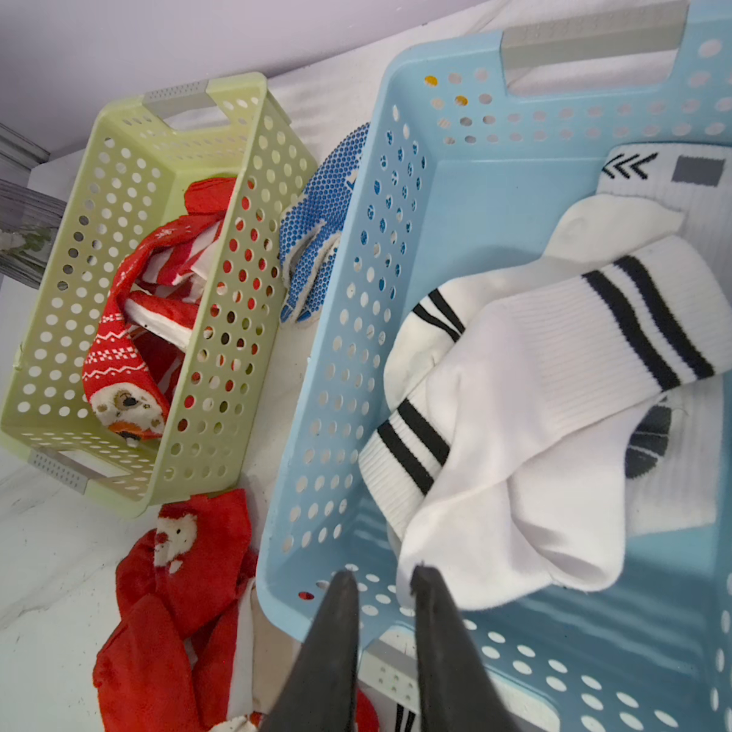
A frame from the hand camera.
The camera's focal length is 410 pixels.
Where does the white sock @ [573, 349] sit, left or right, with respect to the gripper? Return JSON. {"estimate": "right"}
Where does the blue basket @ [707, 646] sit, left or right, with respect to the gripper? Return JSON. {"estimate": "right"}
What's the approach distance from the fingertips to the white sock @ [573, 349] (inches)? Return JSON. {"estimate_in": 4.6}
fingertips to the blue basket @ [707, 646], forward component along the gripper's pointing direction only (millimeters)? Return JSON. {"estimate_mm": 52}
